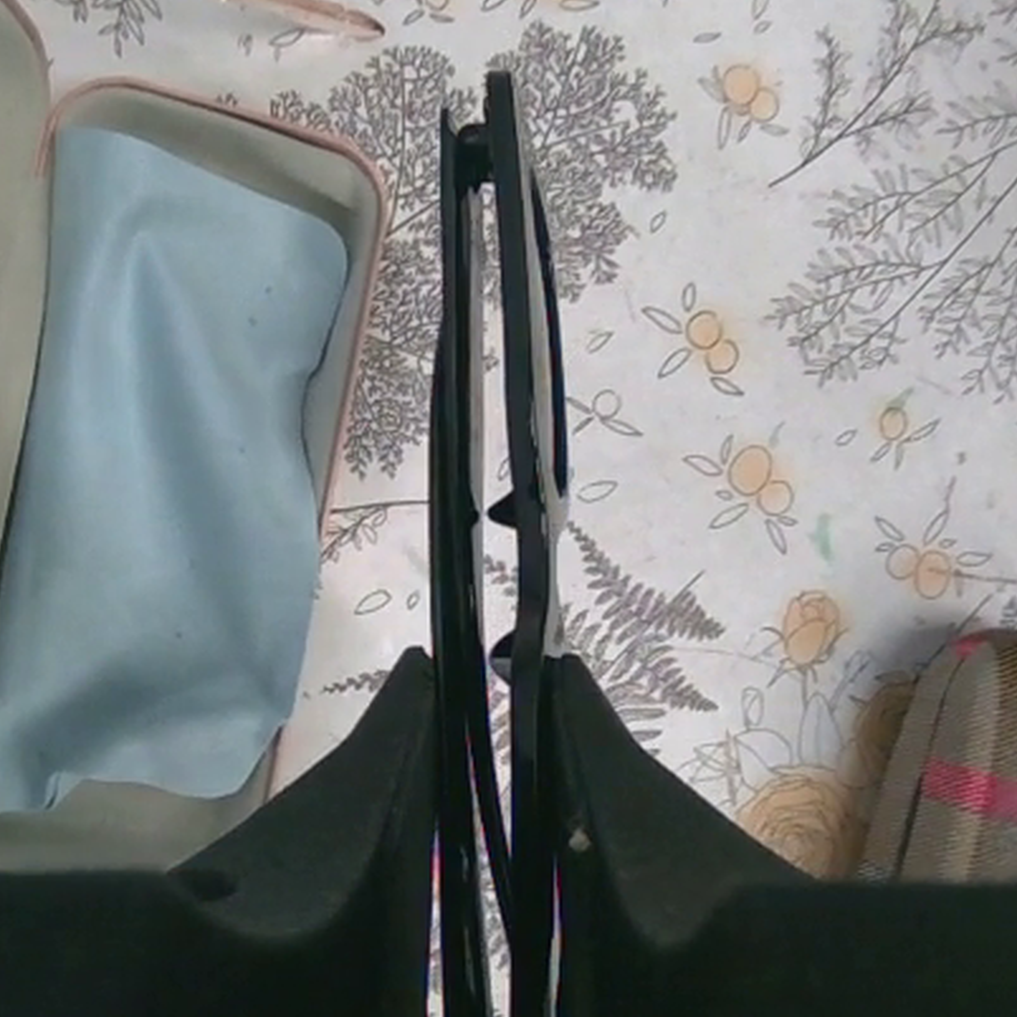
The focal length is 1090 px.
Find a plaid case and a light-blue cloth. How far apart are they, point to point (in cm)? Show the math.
Plaid case: at (998, 795), depth ~ 25.4 cm
Light-blue cloth: at (158, 580), depth ~ 23.2 cm
Gap in the image plane ~ 19.7 cm
Depth gap = 25.4 - 23.2 = 2.2 cm
Distance = sqrt(gap in the image plane**2 + depth gap**2) = sqrt(19.7**2 + 2.2**2) = 19.8 cm
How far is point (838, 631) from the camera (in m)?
0.28
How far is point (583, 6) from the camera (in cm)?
25.5
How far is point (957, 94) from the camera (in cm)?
28.5
